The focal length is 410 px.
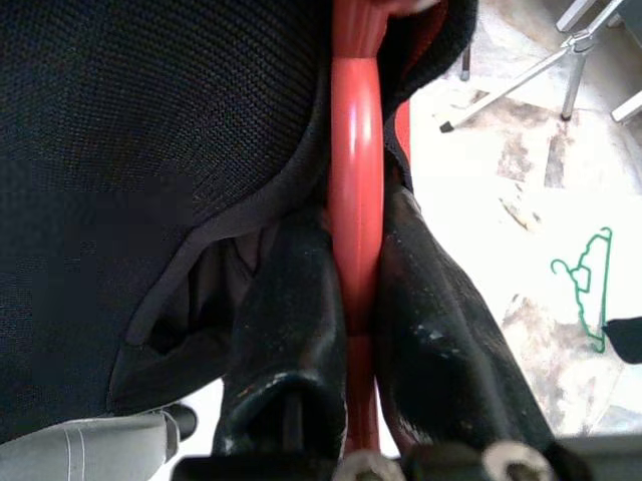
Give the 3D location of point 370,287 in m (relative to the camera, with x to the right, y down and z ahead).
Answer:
(0.008, 0.009, 0.068)

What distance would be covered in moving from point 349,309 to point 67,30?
65 millimetres

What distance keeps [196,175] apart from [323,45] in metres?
0.038

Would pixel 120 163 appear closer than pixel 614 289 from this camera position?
Yes

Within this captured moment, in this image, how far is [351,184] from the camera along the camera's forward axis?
0.218ft

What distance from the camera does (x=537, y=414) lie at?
6.5 cm

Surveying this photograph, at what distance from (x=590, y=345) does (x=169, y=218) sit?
115.1cm

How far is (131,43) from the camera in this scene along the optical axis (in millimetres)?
67

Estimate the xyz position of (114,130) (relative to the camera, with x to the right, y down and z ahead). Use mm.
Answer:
(-40, -20, 78)

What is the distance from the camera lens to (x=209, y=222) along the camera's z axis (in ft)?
0.319

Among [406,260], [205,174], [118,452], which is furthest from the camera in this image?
[118,452]

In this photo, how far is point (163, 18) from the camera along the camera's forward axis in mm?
65

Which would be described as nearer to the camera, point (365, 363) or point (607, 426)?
point (365, 363)

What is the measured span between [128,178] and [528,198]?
114.3 cm

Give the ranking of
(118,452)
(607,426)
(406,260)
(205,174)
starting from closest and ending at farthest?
1. (406,260)
2. (205,174)
3. (118,452)
4. (607,426)

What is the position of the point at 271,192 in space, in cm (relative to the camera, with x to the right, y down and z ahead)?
(-1.0, -0.8, 8.2)

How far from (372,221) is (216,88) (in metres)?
0.036

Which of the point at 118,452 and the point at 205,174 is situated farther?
the point at 118,452

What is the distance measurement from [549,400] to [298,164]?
3.542ft

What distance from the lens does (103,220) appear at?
0.329ft

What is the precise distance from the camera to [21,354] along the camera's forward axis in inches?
5.29

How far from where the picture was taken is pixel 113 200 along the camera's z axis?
3.73 inches

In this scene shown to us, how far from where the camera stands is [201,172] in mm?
85
